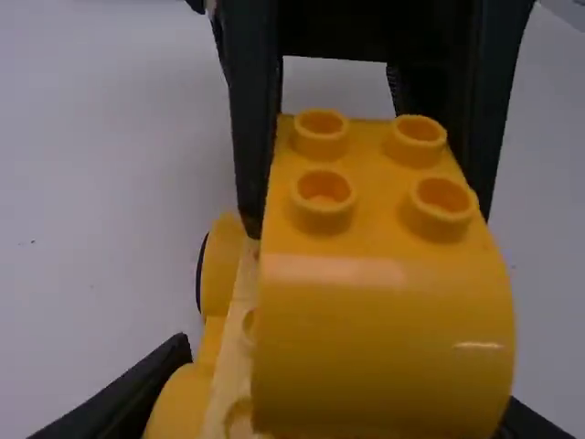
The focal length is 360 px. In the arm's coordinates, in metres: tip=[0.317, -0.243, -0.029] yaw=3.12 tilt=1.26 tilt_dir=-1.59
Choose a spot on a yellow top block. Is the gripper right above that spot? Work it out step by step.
Yellow top block: pixel (379, 339)
Spot straight below the gripper: (302, 352)
Error right in the image ~ 0.010 m
Error up in the image ~ -0.024 m (as if seen from straight overhead; perspective puts the point's pixel above the landing spot)
Image right, in the arm's axes = (cos(yaw), sin(yaw)) = (cos(3.12), sin(3.12)) = (-1.000, 0.022)
Image up, in the arm's axes = (-sin(yaw), cos(yaw)) = (-0.022, -1.000)
Move = error right * image right + error up * image up = 0.010 * (-1.000, 0.022) + (-0.024) * (-0.022, -1.000) = (-0.009, 0.024) m
Target = tip + move = (0.317, -0.243) + (-0.009, 0.024) = (0.308, -0.219) m
Distance to move = sqrt((-0.009)**2 + 0.024**2) = 0.026 m
Lined up (within 0.02 m)? 0.026 >= 0.02, so no
